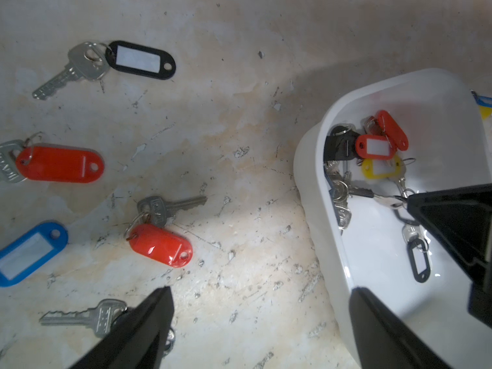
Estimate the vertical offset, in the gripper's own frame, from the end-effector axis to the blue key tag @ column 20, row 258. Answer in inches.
1.0in down.
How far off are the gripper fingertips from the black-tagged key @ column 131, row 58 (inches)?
7.3in.
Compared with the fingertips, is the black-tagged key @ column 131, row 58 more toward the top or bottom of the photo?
Top.
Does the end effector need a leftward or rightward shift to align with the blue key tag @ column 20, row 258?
Left.
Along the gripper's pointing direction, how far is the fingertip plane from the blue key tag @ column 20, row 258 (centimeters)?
4.4cm.
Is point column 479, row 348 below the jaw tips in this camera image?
Yes.
